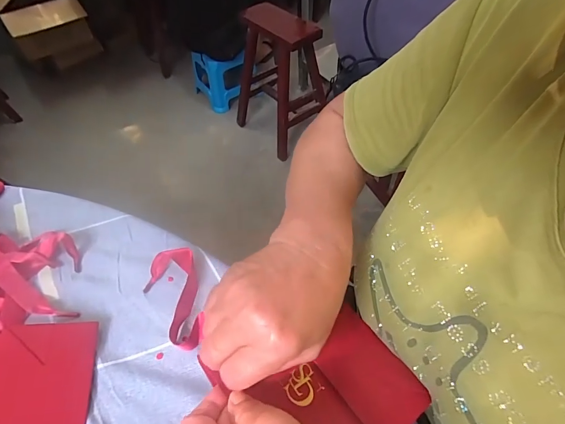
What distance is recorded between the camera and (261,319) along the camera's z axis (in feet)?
0.668

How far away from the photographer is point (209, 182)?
66.29 inches

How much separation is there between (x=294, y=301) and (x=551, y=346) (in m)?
0.139

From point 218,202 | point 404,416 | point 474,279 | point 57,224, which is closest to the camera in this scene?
point 474,279

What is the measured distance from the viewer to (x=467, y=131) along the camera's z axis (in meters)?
0.222

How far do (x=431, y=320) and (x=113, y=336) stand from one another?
27.1 centimetres

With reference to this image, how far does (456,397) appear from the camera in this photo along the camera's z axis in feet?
0.765

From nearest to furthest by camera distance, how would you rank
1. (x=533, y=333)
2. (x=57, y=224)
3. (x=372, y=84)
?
(x=533, y=333) → (x=372, y=84) → (x=57, y=224)

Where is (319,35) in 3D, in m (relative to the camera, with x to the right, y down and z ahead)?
(0.140, -0.668, 1.319)

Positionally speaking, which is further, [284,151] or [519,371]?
[284,151]

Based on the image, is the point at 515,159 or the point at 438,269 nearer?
the point at 515,159

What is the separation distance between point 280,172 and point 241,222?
1.000 ft

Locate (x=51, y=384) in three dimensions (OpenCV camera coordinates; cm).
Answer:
(-18.4, 13.7, 27.8)

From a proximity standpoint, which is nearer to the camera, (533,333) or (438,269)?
(533,333)

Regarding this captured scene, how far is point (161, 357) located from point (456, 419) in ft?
0.760

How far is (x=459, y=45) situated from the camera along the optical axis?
229mm

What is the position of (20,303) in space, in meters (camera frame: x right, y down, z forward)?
(-0.249, 0.087, 0.331)

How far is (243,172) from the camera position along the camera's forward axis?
5.558ft

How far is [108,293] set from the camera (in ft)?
1.126

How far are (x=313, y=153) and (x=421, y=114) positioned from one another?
109 millimetres

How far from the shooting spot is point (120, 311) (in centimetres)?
33.2

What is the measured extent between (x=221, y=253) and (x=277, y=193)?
0.383 metres
